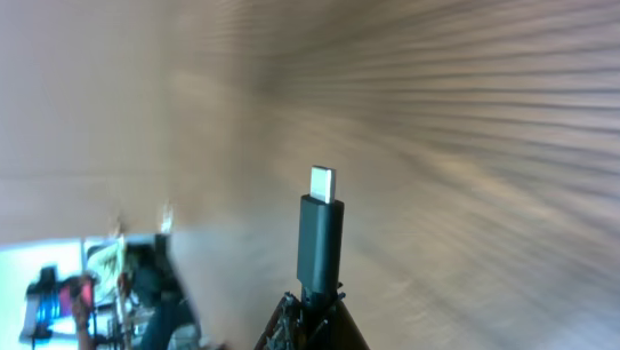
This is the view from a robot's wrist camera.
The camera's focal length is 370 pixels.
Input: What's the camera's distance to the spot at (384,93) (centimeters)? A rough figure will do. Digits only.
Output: 23
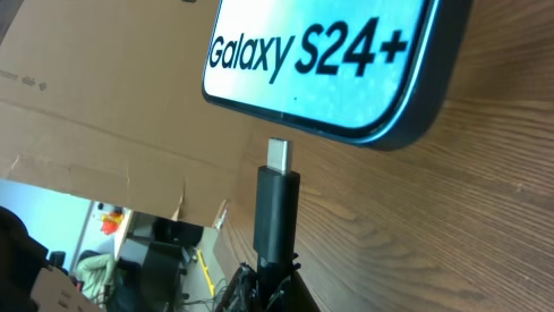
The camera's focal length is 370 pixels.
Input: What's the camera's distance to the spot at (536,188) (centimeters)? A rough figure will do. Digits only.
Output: 28
